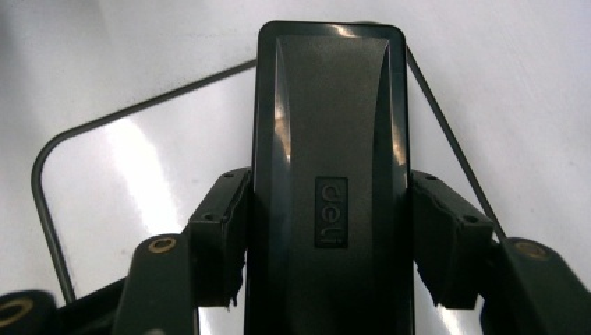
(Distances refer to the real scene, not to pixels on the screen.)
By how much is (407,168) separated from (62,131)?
134mm

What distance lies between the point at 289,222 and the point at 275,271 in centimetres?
1.3

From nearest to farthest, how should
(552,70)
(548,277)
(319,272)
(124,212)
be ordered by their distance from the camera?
1. (548,277)
2. (319,272)
3. (124,212)
4. (552,70)

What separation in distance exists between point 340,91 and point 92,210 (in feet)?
0.34

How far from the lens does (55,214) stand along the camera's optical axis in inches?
4.56

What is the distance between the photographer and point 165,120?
0.405 ft

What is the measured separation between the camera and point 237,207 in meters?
0.07

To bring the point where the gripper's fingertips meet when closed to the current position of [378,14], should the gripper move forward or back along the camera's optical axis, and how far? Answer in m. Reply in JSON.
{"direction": "forward", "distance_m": 0.026}

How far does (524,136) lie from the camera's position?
13.2 cm

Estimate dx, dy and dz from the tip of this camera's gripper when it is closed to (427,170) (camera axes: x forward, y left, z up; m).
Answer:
(0.011, -0.045, 0.005)

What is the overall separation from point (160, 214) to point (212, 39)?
0.08m

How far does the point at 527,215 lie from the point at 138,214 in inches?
6.23

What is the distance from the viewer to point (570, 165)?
0.429 ft

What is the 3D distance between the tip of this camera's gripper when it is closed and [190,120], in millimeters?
59

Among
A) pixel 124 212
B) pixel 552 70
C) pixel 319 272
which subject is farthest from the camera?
pixel 552 70

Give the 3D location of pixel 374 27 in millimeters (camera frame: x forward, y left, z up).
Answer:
(86, -23, 40)

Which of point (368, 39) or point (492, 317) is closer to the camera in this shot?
point (492, 317)

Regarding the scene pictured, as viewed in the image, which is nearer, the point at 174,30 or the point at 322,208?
the point at 322,208

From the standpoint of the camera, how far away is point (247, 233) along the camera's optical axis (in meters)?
0.08

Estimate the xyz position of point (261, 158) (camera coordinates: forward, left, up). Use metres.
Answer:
(0.081, 0.009, 0.002)

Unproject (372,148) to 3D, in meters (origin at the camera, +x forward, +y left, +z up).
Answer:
(0.081, -0.021, 0.005)

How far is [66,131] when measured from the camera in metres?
0.12

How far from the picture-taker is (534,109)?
134 mm

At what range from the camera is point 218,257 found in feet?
0.21

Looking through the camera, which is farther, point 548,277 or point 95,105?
point 95,105

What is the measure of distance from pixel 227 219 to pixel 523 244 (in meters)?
0.06

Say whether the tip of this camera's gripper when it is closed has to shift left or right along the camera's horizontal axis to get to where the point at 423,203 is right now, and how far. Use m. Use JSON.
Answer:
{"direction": "right", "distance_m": 0.023}
